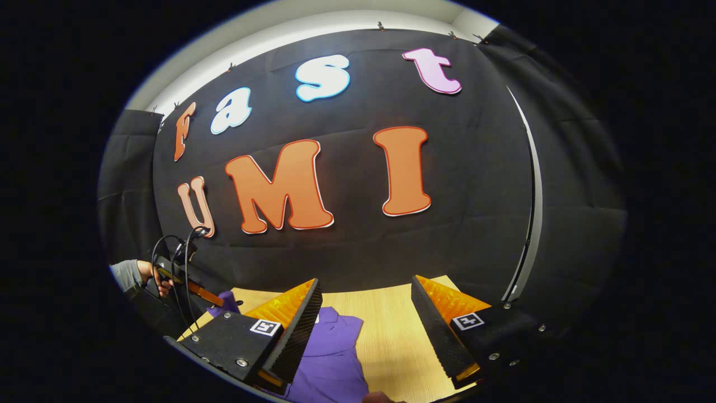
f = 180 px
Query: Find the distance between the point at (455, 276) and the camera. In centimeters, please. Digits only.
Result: 66.3
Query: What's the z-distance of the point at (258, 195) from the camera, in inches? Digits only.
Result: 20.2
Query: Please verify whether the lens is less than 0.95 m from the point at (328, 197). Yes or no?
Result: yes
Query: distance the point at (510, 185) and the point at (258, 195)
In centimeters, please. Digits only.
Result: 91.4
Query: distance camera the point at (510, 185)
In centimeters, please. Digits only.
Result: 50.6
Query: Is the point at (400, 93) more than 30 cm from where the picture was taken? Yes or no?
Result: yes
